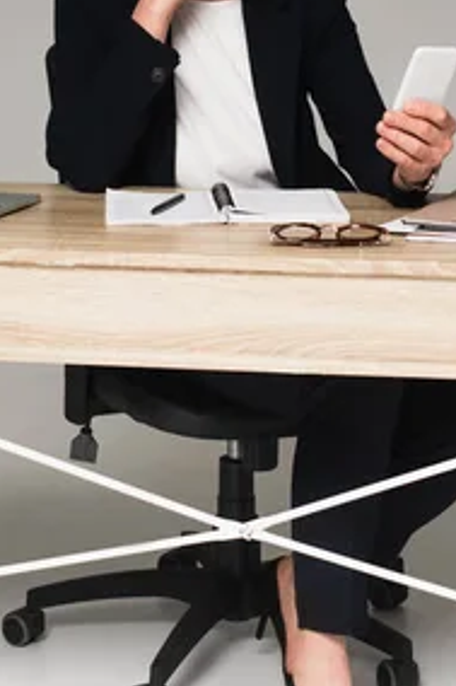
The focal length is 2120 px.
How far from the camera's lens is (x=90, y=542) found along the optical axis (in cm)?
395

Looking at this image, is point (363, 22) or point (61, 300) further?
point (363, 22)

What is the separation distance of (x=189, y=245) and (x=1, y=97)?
3.31 m

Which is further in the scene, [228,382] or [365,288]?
[228,382]

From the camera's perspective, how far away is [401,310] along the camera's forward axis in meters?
2.48

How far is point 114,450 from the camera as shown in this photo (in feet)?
15.1

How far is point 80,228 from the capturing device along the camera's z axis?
2.74 m

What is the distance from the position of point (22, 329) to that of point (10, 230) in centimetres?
20

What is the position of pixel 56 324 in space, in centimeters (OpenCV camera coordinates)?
(-21, -2, 255)

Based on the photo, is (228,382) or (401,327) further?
(228,382)

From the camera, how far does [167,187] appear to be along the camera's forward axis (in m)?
3.28

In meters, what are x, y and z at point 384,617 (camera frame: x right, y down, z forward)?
(0.26, 0.46, 3.55)

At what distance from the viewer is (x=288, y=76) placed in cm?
335

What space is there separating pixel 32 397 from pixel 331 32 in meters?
1.90

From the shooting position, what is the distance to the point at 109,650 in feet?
11.2

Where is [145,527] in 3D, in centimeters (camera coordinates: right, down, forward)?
(-16, 35, 404)

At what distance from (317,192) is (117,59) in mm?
367

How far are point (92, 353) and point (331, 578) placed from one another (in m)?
0.52

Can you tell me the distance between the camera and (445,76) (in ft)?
9.30

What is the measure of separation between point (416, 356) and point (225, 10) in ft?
3.41

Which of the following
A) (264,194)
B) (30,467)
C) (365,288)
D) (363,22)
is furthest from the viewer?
(363,22)

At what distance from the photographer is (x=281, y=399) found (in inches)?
120

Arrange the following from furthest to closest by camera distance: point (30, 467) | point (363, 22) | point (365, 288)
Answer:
1. point (363, 22)
2. point (30, 467)
3. point (365, 288)
